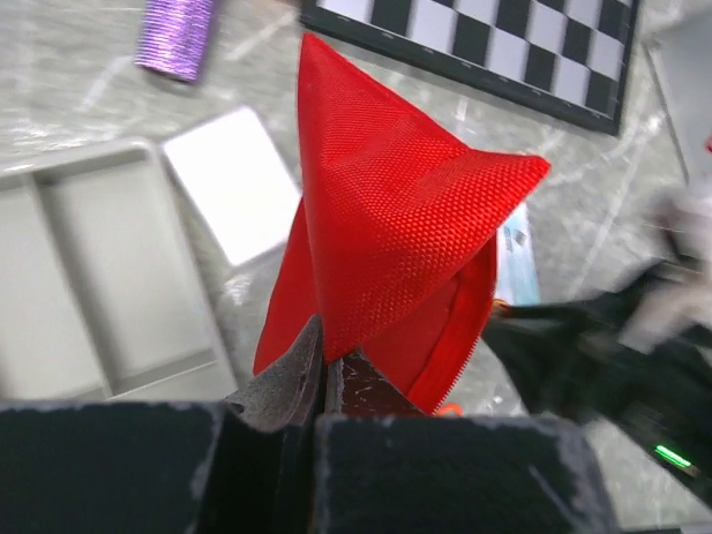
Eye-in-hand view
### Estimate how far from the lens the surface at (413,228) is.
(A) 100 millimeters
(B) 272 millimeters
(C) 165 millimeters
A

### The surface at (320,81) is it farther from camera than the surface at (260,305)?
(A) Yes
(B) No
B

### In terms of distance from the camera, does the surface at (532,347) exceed the surface at (398,407)?
(A) Yes
(B) No
A

### Find the depth of the surface at (217,397).
(A) 320 millimeters
(B) 552 millimeters
A

### Estimate the distance from the camera to the surface at (230,279).
(A) 323 millimeters
(B) 131 millimeters
(C) 205 millimeters
A

